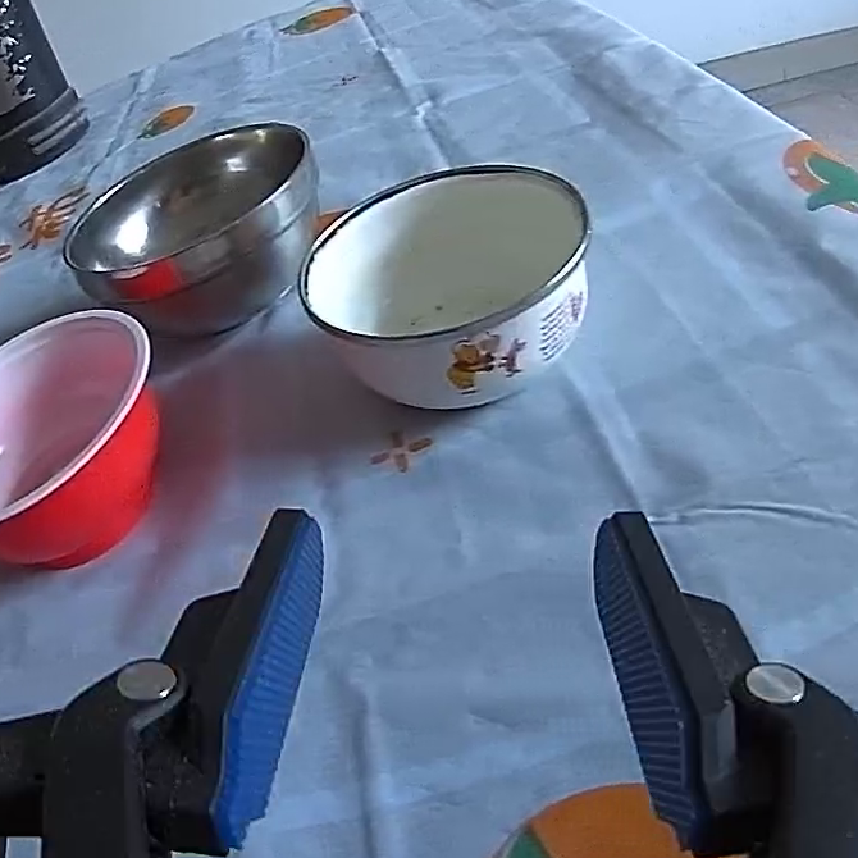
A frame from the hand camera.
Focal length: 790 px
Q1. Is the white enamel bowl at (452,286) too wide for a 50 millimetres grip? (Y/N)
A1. Y

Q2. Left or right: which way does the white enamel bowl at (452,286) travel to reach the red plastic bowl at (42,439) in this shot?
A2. left

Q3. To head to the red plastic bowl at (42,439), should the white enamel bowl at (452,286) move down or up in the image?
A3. down

